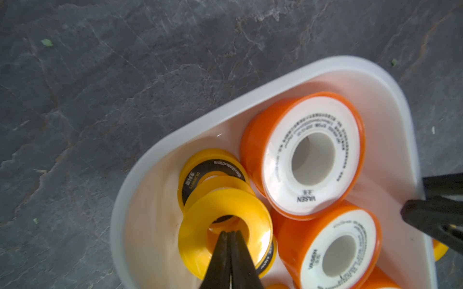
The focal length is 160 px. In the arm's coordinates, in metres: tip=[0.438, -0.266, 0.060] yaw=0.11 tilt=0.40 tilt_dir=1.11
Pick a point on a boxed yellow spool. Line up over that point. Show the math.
Boxed yellow spool: at (200, 240)
Going straight down, the gripper lands at: (228, 233)
Gap right in the picture: about -0.017 m
Gap up in the picture: about 0.001 m
Picture right, in the arm's axes = (cos(yaw), sin(yaw)) = (cos(0.11), sin(0.11)) = (0.994, 0.110)
Picture up, in the arm's axes = (-sin(yaw), cos(yaw)) = (-0.110, 0.994)
Move = gap right * picture right + gap up * picture up = -0.017 * (0.994, 0.110) + 0.001 * (-0.110, 0.994) = (-0.017, -0.001) m
Target = tip + move = (0.438, -0.266) + (-0.017, -0.001) = (0.421, -0.267) m
Distance to move = sqrt((-0.017)^2 + (-0.001)^2) = 0.017 m
Lined up before the move (within 0.02 m)? 0.017 < 0.02, so yes
